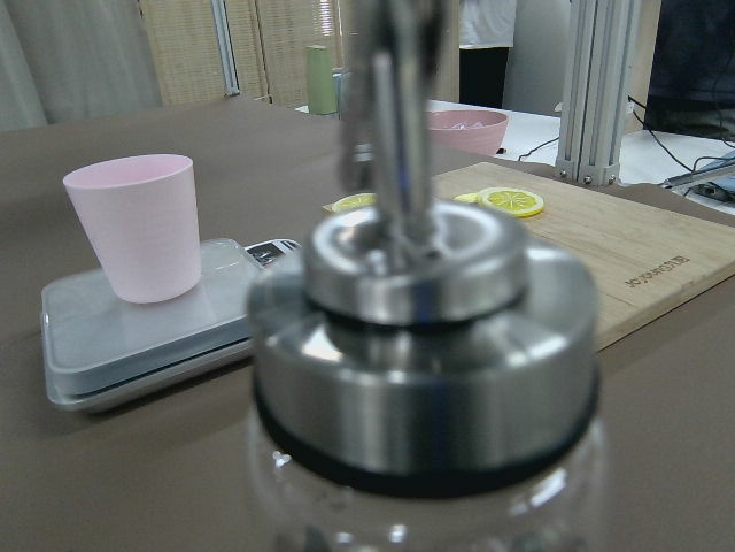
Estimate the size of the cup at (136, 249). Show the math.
Actual span ≈ 10.2 cm
Opposite edges: (126, 158), (142, 303)
Span in pixels = √((142 − 126)² + (303 − 158)²) = 146 px
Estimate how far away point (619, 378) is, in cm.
31.0
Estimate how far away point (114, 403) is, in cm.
30.9
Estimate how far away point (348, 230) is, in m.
0.23
